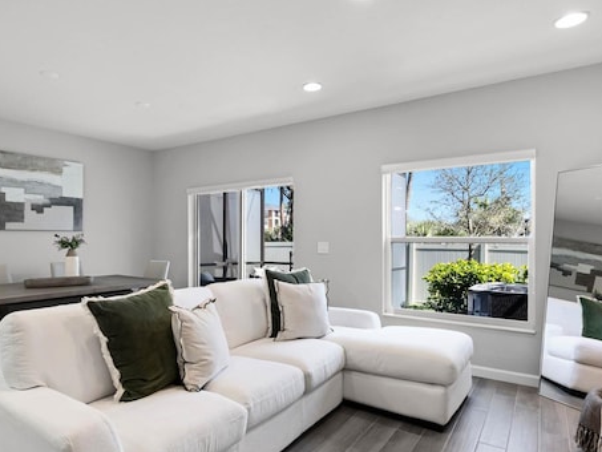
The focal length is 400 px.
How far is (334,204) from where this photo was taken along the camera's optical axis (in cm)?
440

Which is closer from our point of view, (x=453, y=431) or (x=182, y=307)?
(x=182, y=307)

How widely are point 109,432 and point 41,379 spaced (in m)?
0.55

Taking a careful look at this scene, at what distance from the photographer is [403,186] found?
4.19 m

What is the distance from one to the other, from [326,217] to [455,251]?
1.32 metres

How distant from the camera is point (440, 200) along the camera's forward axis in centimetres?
402

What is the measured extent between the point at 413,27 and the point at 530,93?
1465 mm

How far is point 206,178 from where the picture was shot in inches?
213

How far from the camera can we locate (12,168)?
4.25 meters

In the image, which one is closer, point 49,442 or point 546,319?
point 49,442

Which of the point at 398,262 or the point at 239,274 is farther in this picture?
the point at 239,274

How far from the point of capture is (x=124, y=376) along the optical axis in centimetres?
176

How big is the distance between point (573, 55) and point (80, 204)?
5.21m

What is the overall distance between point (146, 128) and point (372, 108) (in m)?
2.65

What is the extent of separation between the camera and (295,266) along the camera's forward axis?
4720 millimetres

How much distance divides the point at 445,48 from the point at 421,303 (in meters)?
2.30

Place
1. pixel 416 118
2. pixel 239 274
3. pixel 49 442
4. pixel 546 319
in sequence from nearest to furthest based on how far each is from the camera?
pixel 49 442, pixel 546 319, pixel 416 118, pixel 239 274

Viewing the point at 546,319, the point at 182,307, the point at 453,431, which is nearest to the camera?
the point at 182,307

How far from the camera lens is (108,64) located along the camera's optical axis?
2973mm

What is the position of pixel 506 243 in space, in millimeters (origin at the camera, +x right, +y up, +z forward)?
(1767, -163, 3680)

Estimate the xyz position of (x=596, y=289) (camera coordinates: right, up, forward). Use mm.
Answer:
(2030, -446, 2999)

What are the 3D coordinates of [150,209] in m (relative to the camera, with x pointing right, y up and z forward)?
(-2.32, 0.25, 5.95)

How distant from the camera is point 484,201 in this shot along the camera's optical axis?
383cm
